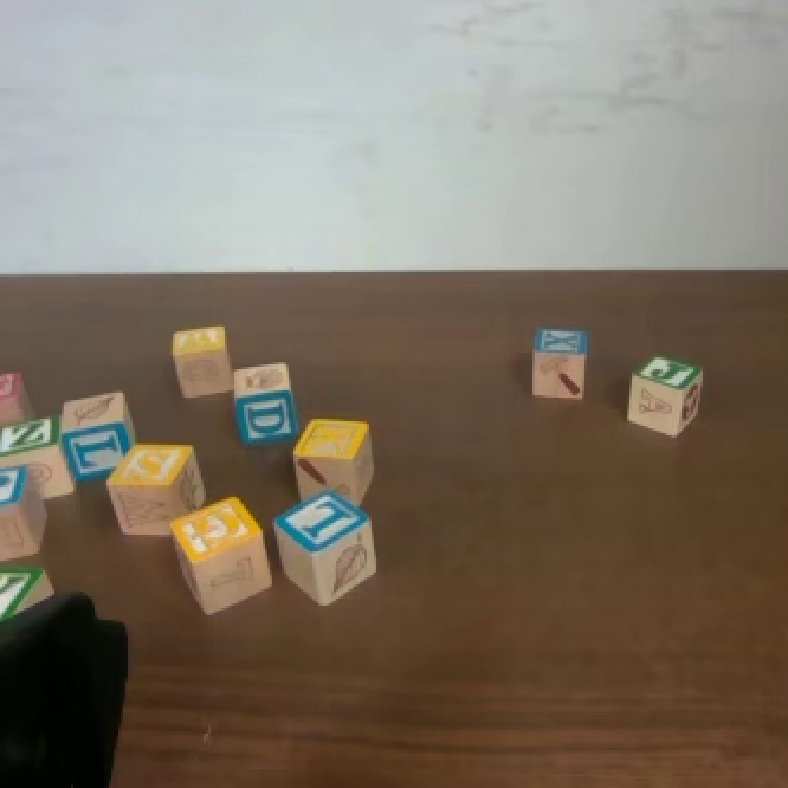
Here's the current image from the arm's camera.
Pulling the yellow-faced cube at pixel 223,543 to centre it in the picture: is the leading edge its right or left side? right
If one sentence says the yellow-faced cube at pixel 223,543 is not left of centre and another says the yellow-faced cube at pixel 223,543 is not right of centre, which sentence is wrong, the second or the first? the first
